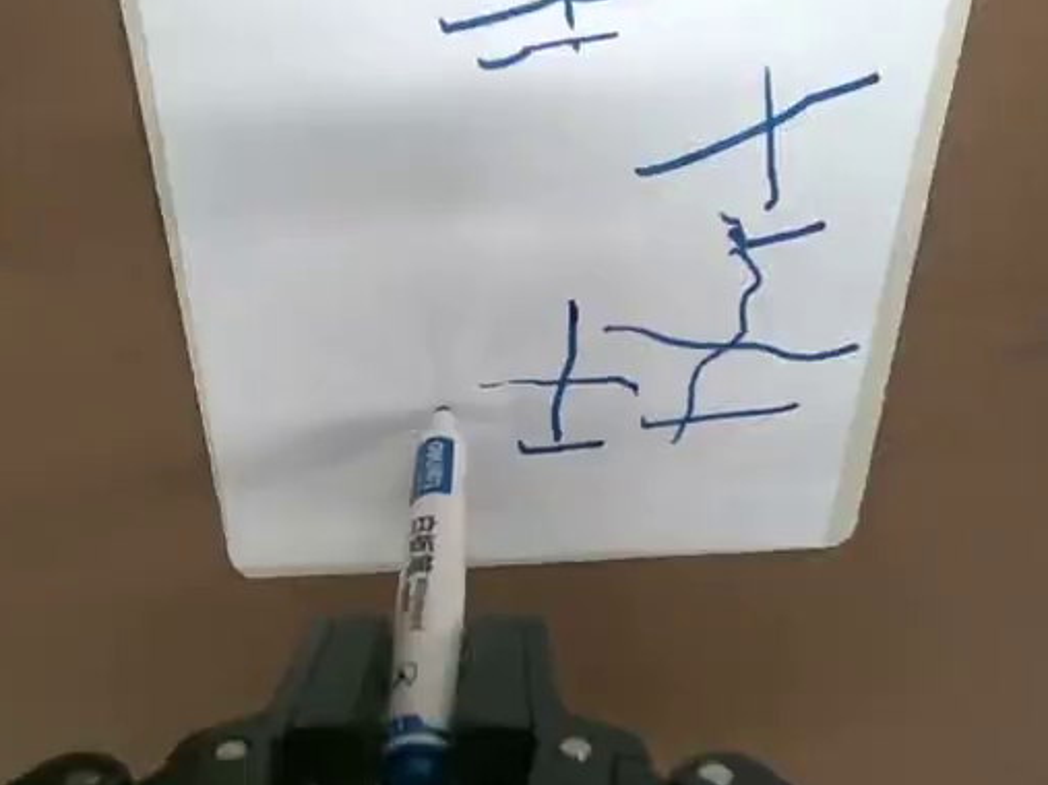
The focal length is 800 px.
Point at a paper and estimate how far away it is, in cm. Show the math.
Location: (433, 149)
Edges: (168, 239), (918, 239)
Size in pixels = 918 − 168 = 750 px
Real size ≈ 22.1 cm
Depth = focal length × real size / size in pixels = 800 × 22.1 / 750 = 23.6 cm
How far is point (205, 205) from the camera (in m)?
0.224
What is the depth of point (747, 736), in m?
0.331
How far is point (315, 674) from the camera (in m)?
0.118
